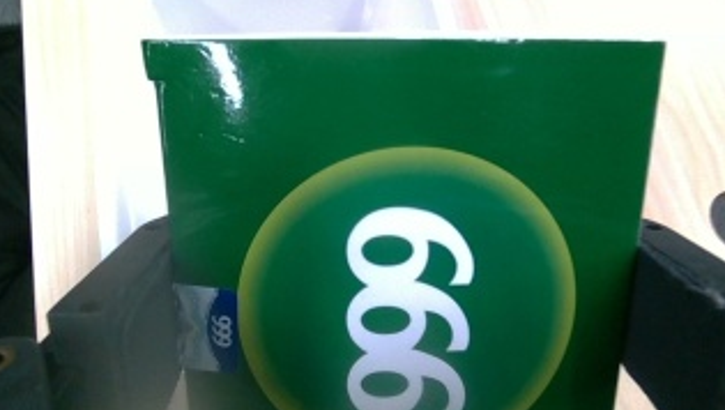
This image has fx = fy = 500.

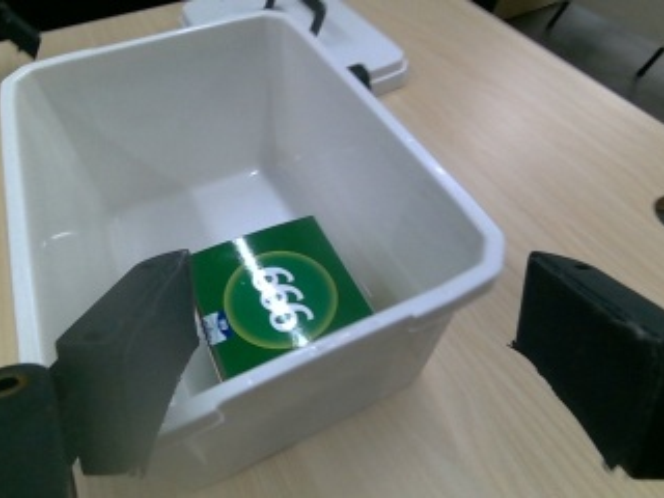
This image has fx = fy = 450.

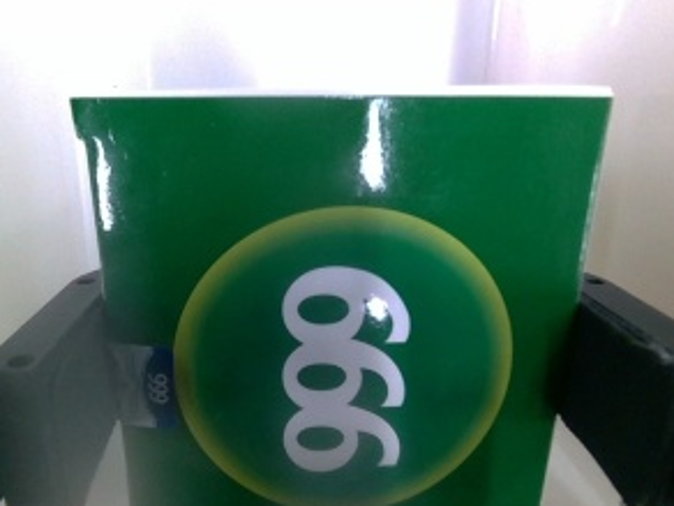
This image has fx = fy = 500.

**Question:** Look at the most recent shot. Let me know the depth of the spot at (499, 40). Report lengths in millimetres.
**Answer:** Along the camera's viewing axis, the spot at (499, 40) is 195 millimetres out.

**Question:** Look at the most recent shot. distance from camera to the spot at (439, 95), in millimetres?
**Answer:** The estimated depth of the spot at (439, 95) from the camera is 70 millimetres.

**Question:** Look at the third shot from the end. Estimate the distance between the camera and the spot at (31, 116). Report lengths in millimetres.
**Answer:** Relative to the camera, the spot at (31, 116) sits at a depth of 356 millimetres.

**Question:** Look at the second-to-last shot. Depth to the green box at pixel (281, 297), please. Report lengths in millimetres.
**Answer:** The range from the camera to the green box at pixel (281, 297) is 213 millimetres.

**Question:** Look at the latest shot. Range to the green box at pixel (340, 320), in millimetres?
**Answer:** The range from the camera to the green box at pixel (340, 320) is 76 millimetres.

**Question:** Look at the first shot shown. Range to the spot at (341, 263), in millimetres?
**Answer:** The z-distance from the camera to the spot at (341, 263) is 78 millimetres.

